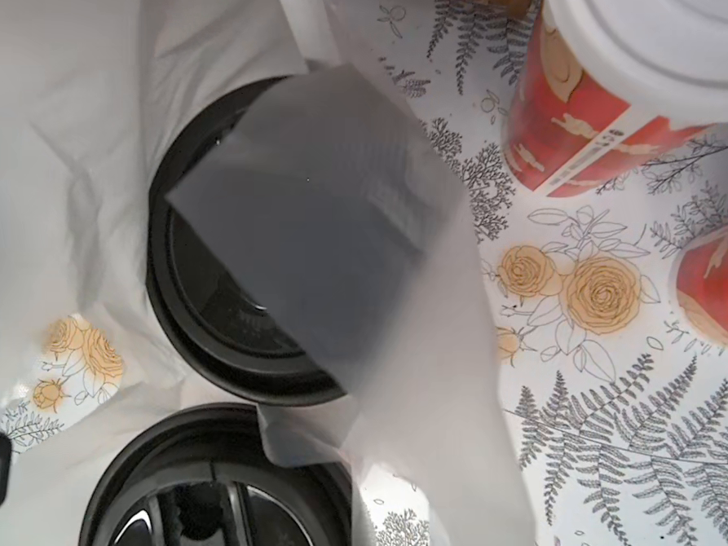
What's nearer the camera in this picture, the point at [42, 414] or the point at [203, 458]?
The nearer one is the point at [203, 458].

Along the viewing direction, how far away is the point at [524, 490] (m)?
0.287 m.

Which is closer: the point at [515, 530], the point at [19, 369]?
It looks like the point at [515, 530] is nearer.

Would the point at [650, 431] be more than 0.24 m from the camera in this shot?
yes

